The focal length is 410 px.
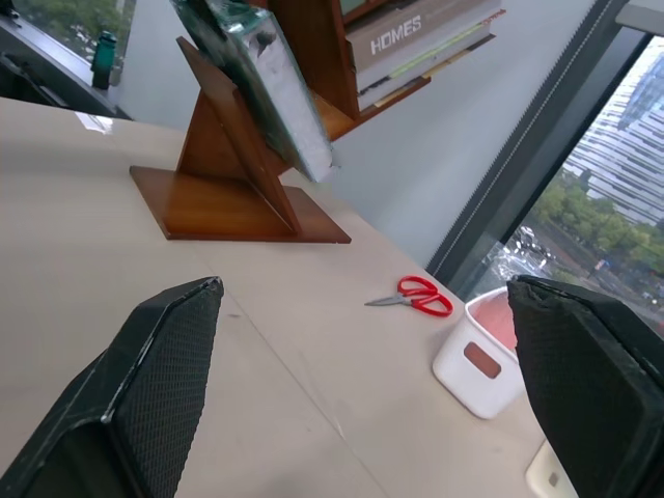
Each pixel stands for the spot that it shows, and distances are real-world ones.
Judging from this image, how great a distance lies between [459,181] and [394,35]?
0.45m

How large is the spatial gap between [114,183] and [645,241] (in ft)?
3.07

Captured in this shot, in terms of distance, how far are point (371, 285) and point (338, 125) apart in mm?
213

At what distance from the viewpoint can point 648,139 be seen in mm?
782

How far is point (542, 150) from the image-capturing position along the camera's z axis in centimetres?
83.4

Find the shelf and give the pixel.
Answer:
(233, 176)

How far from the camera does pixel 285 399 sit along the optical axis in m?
0.33

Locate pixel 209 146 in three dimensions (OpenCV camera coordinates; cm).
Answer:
(-16.2, -14.3, 57.0)

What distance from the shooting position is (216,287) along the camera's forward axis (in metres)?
0.10

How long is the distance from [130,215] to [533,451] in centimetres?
49.1

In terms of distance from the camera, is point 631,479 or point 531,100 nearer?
point 631,479

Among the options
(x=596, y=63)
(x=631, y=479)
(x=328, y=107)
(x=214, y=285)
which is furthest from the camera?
(x=596, y=63)

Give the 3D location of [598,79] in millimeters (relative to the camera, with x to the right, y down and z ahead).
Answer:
(537, -336, 797)

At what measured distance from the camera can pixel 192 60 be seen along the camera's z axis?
1.523 feet

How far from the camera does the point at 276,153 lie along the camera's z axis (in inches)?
18.51

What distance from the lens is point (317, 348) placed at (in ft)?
1.31

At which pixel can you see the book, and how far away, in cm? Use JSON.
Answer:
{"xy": [259, 83], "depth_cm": 35.2}

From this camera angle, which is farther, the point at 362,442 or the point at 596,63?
the point at 596,63

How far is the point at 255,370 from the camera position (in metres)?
0.34
